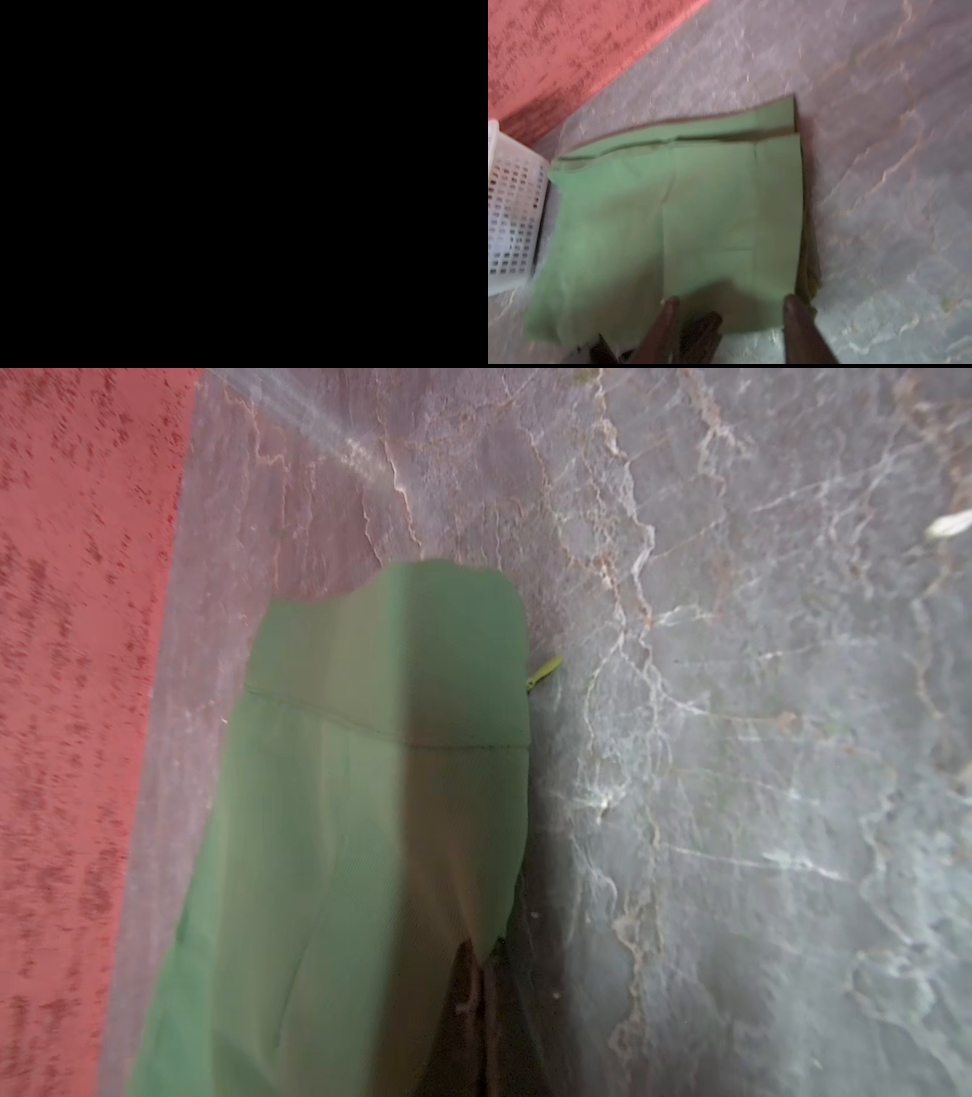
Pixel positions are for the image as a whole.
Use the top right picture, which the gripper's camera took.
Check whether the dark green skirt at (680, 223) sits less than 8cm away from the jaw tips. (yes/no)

No.

